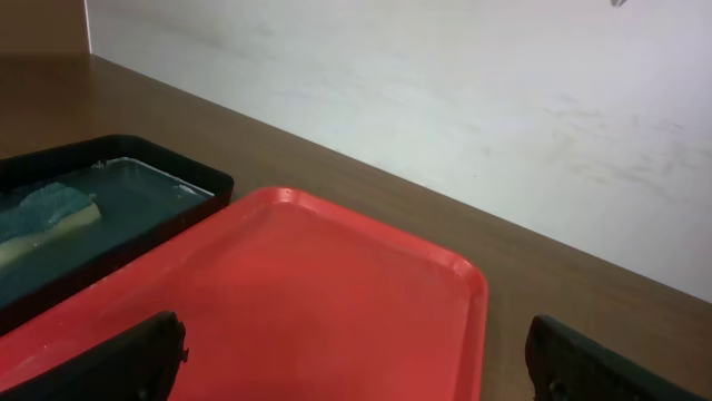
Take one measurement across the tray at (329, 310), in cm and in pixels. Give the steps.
Physical span ≈ 37.0 cm
Edge pixels: (82, 292), (487, 296)
Apparent span = √((487 − 82)² + (296 − 292)²) = 405 px
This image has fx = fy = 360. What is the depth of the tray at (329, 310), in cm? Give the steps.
Distance from the camera = focal length × physical span / apparent span = 360 × 37.0 / 405 = 32.9 cm
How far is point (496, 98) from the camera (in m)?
0.545
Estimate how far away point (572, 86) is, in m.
0.498
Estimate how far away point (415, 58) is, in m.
0.578
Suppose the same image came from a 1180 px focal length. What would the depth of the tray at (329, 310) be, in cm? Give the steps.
Distance from the camera = focal length × physical span / apparent span = 1180 × 37.0 / 405 = 107.8 cm
